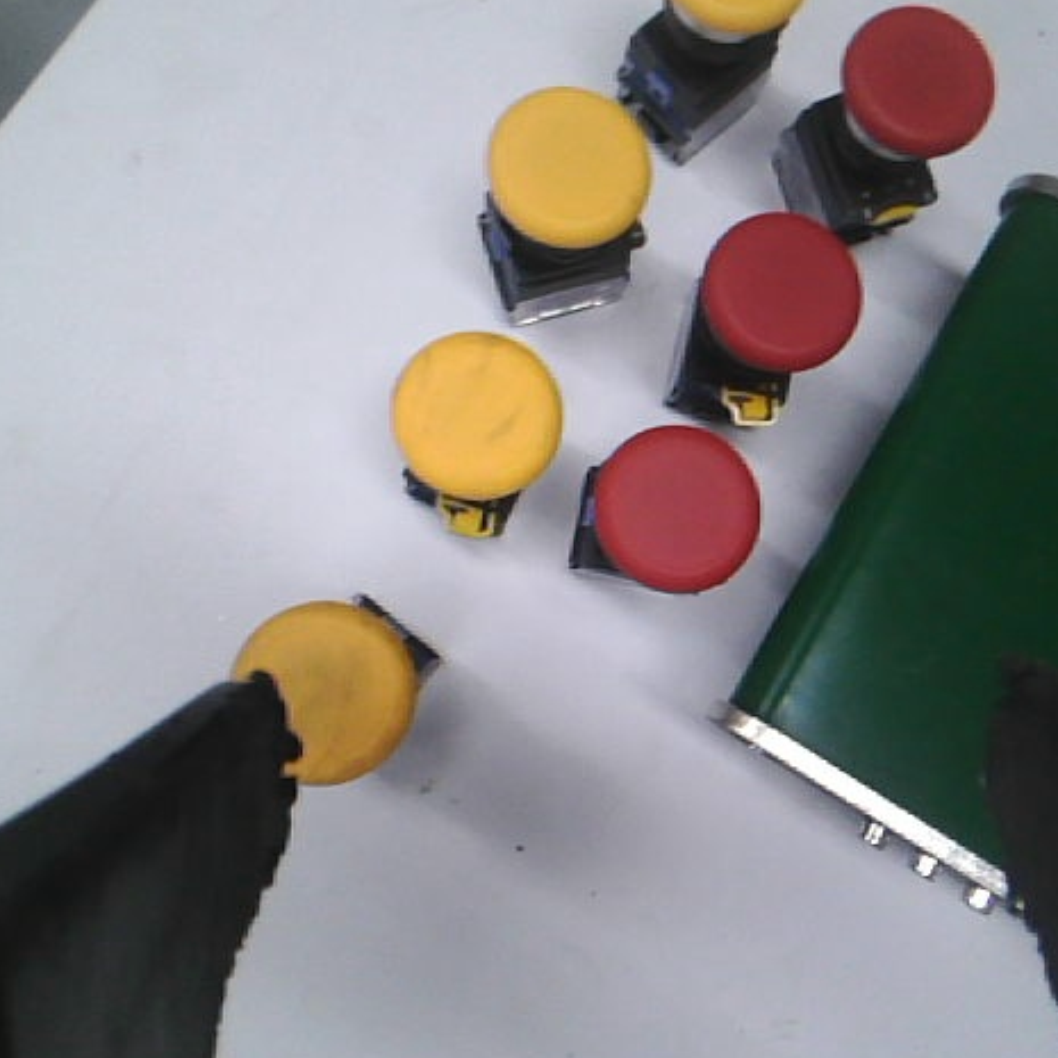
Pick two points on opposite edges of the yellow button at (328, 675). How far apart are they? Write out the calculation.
Actual size ≈ 3.7 cm
Edges: (290, 609), (378, 761)
Size in pixels = sqrt((378 - 290)^2 + (761 - 609)^2) = 176 px
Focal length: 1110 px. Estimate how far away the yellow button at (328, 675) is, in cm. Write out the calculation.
Distance = focal length * actual size / size in pixels = 1110 * 3.7 / 176 = 23.3 cm
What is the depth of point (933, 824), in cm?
25.1
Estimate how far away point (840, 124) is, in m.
0.295
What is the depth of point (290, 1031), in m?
0.294
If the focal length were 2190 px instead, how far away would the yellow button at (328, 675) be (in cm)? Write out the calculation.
Distance = focal length * actual size / size in pixels = 2190 * 3.7 / 176 = 46.0 cm
